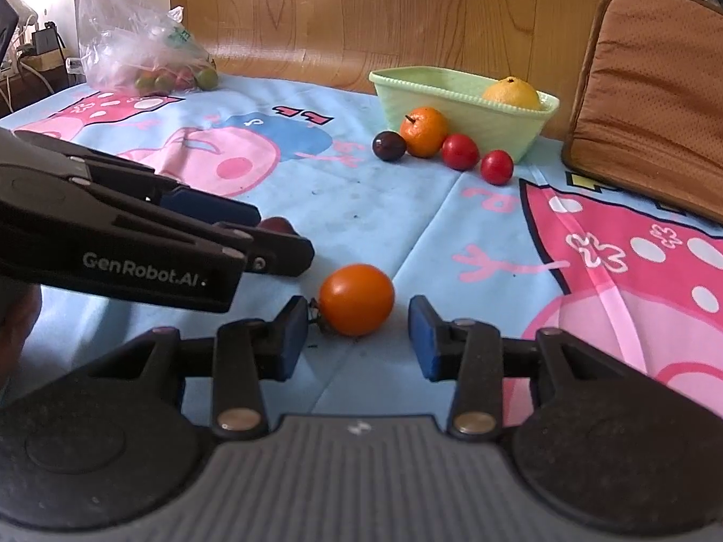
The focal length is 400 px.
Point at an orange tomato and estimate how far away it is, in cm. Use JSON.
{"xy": [357, 298], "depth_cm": 13.8}
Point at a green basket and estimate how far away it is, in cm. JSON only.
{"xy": [473, 118], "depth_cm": 30.8}
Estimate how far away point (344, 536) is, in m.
0.036
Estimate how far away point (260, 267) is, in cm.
15.5
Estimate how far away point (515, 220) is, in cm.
23.9
